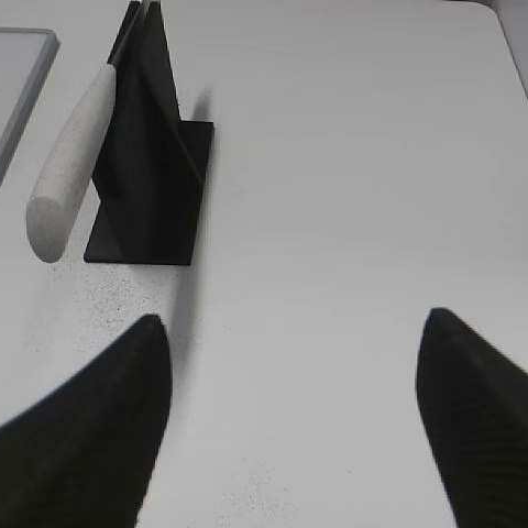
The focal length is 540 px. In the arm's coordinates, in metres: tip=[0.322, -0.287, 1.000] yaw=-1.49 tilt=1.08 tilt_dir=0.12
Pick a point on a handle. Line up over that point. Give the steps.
Handle: pixel (73, 165)
Going straight down, the gripper lands: below the picture
Gap right in the picture ≈ -0.108 m
Gap up in the picture ≈ 0.135 m
Picture right, in the arm's axes = (cos(yaw), sin(yaw)) = (cos(-1.49), sin(-1.49)) = (0.081, -0.997)
Picture up, in the arm's axes = (-sin(yaw), cos(yaw)) = (0.997, 0.081)
Move = gap right × picture right + gap up × picture up = -0.108 × (0.081, -0.997) + 0.135 × (0.997, 0.081) = (0.126, 0.119) m
New position = tip + move = (0.322, -0.287) + (0.126, 0.119) = (0.448, -0.168) m
Distance to move = √(0.126² + 0.119²) = 0.173 m
Lined up before the move (within 0.02 m)? 0.173 ≥ 0.02, so no
